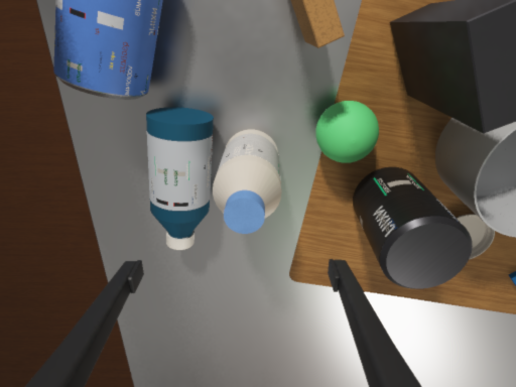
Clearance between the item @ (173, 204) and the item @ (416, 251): 15.3 cm
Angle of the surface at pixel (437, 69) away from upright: 0°
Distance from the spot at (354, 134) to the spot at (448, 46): 9.4 cm
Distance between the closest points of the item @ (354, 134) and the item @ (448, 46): 3.9 cm
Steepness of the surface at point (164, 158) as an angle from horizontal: 14°
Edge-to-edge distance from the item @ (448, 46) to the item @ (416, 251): 7.3 cm
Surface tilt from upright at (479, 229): 88°
